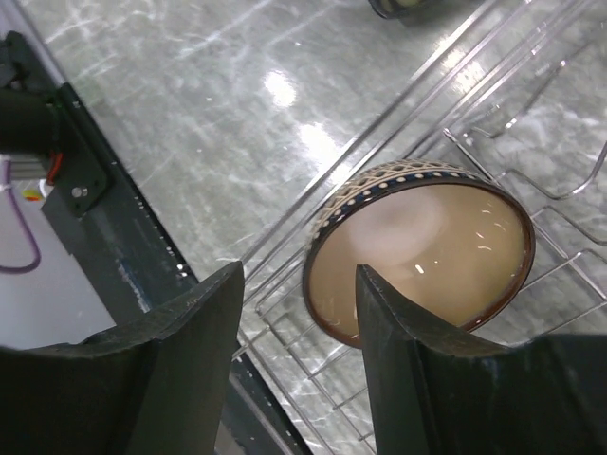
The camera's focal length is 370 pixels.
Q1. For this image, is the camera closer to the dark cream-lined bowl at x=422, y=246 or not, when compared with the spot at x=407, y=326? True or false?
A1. False

